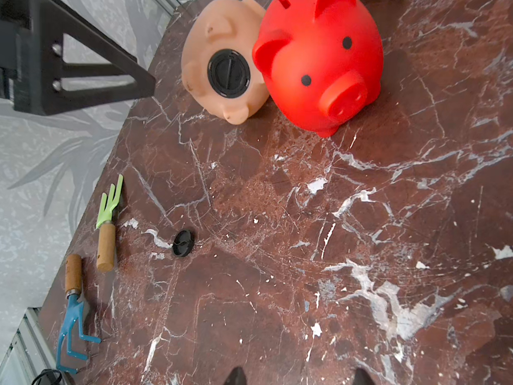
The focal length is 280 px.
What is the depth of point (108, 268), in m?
0.43
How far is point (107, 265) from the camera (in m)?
0.42
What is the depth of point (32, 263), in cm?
58.9
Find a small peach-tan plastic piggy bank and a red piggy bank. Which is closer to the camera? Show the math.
Small peach-tan plastic piggy bank: at (220, 75), depth ≈ 29.7 cm
Red piggy bank: at (317, 51), depth ≈ 20.0 cm
Depths: 20.0 < 29.7
Closer to the camera: red piggy bank
